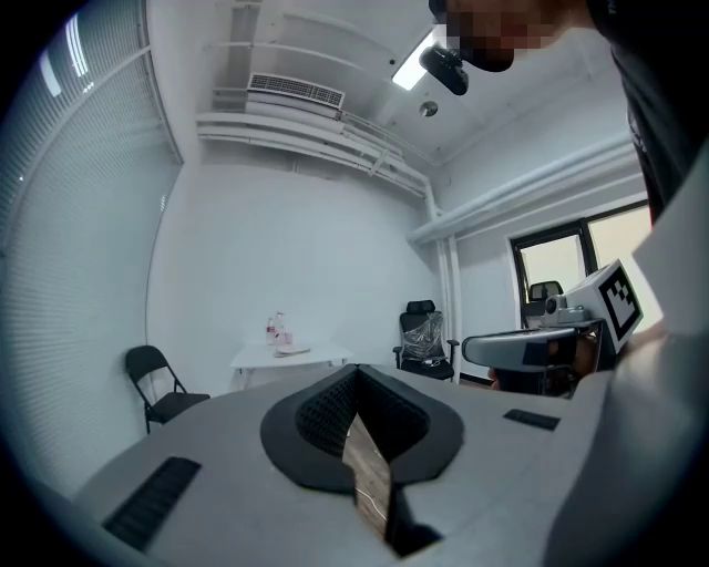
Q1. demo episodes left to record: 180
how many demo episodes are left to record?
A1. There are 180 demo episodes left to record.

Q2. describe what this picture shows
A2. A fisheye wrist view of a white-walled room with a black gripper in front, a small white table with bottles, two black chairs, and a person at the right with a device carrying a black-and-white marker.

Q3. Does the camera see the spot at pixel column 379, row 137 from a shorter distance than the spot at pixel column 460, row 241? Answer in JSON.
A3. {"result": true}

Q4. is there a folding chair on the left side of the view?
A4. Yes, a black folding chair is on the left.

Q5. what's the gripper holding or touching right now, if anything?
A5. Nothing, the jaws are empty.

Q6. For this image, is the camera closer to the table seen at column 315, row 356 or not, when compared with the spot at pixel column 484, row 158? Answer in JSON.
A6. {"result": true}

